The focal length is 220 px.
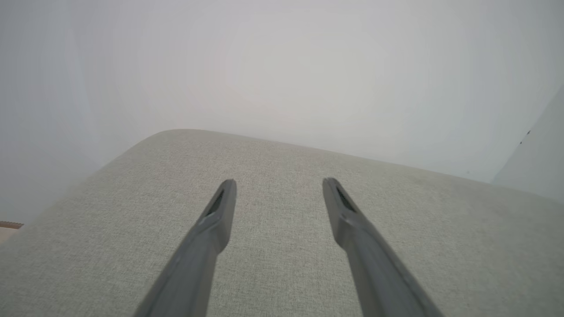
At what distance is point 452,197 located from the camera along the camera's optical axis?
387mm

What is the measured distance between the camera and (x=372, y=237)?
0.232 feet

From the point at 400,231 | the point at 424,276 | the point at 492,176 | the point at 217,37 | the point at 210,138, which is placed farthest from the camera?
the point at 492,176

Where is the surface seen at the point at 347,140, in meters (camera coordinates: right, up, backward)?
(0.203, 0.089, -0.683)

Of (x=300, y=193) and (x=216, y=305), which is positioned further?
(x=300, y=193)

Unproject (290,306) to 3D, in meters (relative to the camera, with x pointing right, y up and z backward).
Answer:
(0.006, -0.126, -0.194)

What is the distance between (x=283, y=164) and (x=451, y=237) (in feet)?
0.904

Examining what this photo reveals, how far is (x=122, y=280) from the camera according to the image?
18.8 cm

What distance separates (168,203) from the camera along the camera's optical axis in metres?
0.274

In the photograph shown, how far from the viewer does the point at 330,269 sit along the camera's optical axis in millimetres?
228

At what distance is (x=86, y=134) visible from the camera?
704mm

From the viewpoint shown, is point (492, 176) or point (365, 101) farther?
point (492, 176)

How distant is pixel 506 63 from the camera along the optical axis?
0.543 metres

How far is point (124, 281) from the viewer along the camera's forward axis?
188 millimetres

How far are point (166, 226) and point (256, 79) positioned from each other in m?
0.484

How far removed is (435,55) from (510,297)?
1.841 ft

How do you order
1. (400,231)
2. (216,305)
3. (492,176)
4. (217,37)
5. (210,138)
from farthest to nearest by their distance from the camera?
1. (492,176)
2. (217,37)
3. (210,138)
4. (400,231)
5. (216,305)

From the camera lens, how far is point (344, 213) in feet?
0.263

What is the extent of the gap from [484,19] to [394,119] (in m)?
0.305

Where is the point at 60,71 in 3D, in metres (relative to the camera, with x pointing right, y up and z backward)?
(-0.640, 0.278, -0.575)

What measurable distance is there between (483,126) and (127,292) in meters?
0.903

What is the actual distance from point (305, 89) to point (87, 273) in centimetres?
58.4
